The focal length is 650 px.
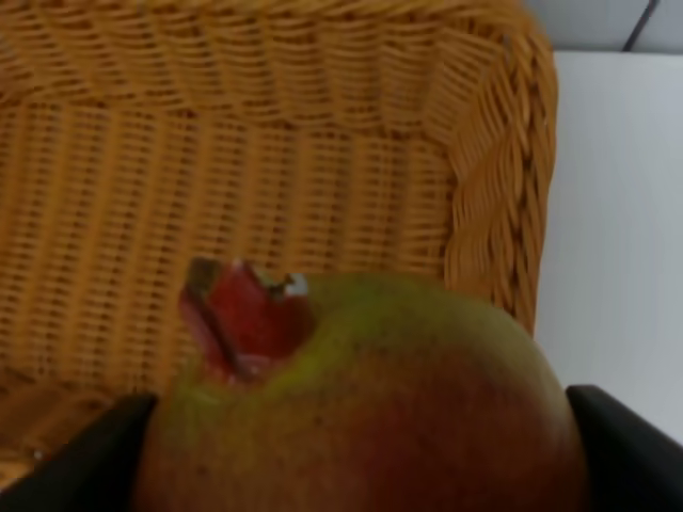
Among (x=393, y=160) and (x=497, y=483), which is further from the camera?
(x=393, y=160)

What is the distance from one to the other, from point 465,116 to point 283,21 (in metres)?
0.083

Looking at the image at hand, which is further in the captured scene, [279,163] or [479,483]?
[279,163]

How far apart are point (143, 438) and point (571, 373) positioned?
0.735ft

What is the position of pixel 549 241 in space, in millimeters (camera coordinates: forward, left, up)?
(300, -94, 8)

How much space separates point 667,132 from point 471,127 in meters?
0.098

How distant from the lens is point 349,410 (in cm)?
8.6

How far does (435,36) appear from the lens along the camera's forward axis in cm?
24.8

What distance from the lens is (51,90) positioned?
31.8cm

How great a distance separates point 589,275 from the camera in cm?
29.3

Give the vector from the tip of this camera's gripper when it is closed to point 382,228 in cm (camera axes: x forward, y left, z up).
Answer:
(17.7, -1.5, 4.3)

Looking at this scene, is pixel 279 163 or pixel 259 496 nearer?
pixel 259 496

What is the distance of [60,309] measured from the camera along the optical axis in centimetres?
31.2

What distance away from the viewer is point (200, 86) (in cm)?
29.8

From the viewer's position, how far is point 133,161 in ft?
1.042

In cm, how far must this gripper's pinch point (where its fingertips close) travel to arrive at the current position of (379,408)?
3.5

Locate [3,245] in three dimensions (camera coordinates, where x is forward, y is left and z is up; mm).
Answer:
(322, 167, 6)

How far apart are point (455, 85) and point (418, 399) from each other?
0.201 m

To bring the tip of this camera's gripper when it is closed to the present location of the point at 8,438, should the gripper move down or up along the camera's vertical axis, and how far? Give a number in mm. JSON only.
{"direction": "down", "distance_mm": 41}

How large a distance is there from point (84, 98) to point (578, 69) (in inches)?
9.33

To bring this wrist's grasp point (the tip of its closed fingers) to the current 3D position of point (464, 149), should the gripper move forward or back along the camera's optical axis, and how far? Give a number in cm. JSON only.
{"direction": "forward", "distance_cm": 15.9}

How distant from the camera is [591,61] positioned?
307mm

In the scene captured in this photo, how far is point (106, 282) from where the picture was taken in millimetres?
311

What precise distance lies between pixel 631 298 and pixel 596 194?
49mm

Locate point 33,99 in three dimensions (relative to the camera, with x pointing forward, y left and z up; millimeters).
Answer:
(323, 153, 78)
